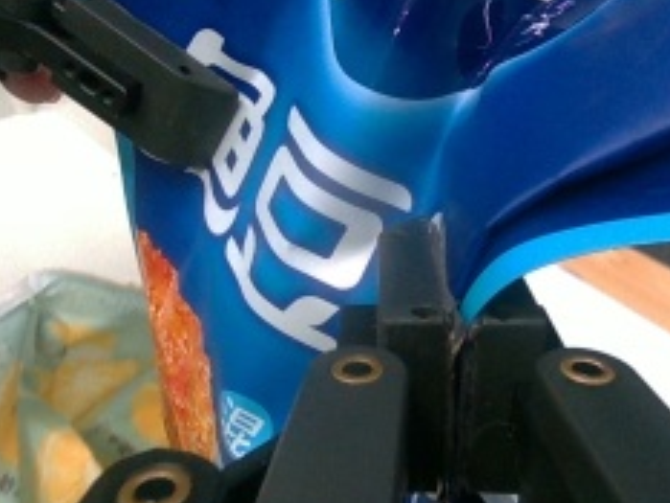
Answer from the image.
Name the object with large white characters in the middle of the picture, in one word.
Bag
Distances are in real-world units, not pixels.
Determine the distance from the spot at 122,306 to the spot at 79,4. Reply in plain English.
distance from the spot at 122,306 to the spot at 79,4 is roughly 5.6 inches
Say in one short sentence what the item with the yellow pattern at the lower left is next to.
It is next to a blue package with white lettering.
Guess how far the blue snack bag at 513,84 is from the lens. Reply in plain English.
The camera depth at the blue snack bag at 513,84 is 3.4 inches.
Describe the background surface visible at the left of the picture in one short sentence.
The background at the left is a plain, whitish surface.
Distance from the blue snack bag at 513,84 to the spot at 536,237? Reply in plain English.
The segment joining the spot at 536,237 and the blue snack bag at 513,84 has a length of 0.9 inches.
